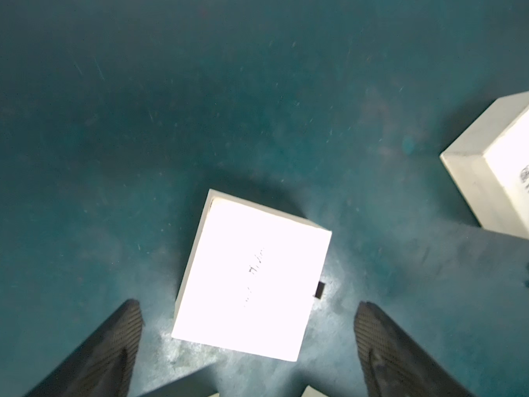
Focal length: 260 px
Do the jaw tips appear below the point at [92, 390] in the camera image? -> No.
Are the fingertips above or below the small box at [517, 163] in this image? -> Below.
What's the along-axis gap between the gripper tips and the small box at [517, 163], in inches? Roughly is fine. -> About 4 in.
